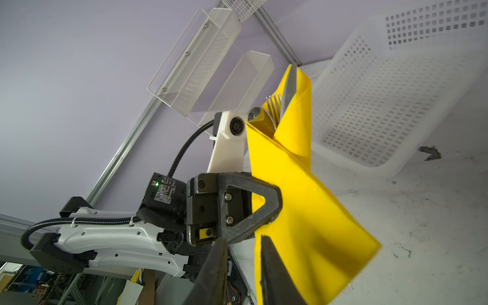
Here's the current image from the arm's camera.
- TCP correction for the utensils located at (x=274, y=104): right by 3.2 cm, up by 5.1 cm
